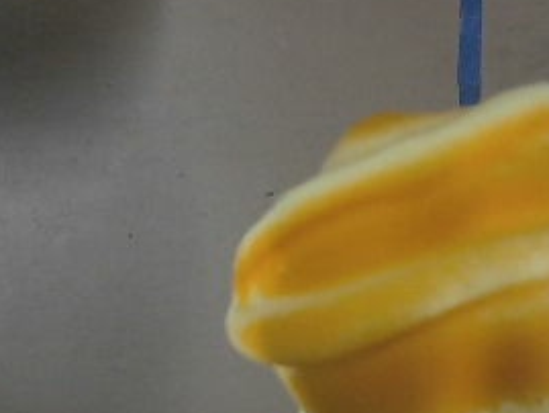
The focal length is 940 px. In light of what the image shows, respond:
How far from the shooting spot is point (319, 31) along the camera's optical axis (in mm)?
416

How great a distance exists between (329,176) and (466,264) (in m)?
0.027

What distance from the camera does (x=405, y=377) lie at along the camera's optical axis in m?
0.128

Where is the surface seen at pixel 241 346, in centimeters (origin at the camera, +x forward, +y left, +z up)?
(14.0, 0.5, -2.0)

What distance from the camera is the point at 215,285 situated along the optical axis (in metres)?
0.454

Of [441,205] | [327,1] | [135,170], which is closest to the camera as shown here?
[441,205]

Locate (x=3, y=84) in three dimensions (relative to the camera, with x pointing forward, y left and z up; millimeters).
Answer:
(432, 117, 53)

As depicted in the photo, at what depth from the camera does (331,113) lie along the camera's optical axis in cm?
42.6

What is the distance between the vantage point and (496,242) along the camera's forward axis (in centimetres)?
12.6

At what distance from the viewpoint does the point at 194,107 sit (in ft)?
1.409

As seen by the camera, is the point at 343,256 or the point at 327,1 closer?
the point at 343,256

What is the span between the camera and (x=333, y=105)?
0.425 meters

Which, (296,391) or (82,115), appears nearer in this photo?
(296,391)

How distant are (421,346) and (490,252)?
0.052 feet

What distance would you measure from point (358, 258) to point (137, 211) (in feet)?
1.057

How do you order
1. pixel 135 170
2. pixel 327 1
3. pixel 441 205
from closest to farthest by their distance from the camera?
pixel 441 205
pixel 327 1
pixel 135 170

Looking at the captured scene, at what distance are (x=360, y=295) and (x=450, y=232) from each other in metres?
0.015

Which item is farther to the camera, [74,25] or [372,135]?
[74,25]

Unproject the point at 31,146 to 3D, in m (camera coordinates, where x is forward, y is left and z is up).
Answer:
(0.439, 0.106, 0.027)

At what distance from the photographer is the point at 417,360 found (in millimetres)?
127

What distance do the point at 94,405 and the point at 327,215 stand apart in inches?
14.37

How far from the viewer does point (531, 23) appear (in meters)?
0.408

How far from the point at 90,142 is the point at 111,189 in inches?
0.91
